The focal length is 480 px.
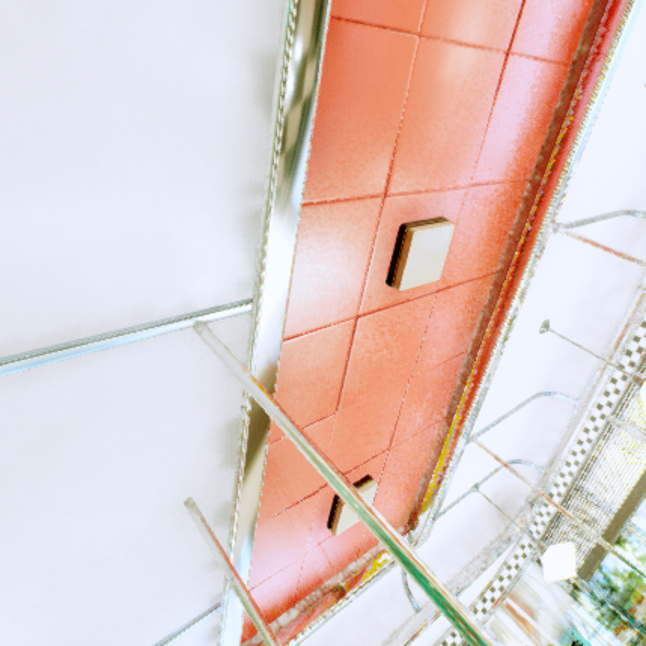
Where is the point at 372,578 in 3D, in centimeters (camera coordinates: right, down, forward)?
(41, 210, 423)

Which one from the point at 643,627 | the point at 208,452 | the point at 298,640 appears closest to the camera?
the point at 208,452

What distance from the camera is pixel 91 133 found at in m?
1.19

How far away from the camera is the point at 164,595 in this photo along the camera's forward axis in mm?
2503

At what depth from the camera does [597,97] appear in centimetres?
255

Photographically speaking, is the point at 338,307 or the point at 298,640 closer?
the point at 338,307

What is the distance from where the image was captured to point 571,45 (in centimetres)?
251

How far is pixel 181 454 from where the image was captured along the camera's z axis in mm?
2039

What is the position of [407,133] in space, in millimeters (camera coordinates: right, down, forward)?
(373, -844, 2057)

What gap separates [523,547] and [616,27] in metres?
5.77

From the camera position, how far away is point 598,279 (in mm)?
4375

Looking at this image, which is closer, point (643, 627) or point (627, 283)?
point (627, 283)

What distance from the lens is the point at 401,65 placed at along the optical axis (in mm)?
1838

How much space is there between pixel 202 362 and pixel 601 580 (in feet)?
18.8

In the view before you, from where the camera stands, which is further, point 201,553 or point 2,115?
point 201,553

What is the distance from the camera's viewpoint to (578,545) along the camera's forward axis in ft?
18.3

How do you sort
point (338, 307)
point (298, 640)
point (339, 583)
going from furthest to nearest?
1. point (339, 583)
2. point (298, 640)
3. point (338, 307)

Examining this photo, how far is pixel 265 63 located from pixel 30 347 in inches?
42.1

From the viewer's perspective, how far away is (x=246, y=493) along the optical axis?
7.62ft

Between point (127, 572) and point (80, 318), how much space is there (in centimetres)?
135

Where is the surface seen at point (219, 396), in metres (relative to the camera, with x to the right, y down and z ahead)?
(-0.42, 0.29, 2.00)

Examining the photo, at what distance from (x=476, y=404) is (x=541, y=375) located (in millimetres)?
1482

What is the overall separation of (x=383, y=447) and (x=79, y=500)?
222 cm
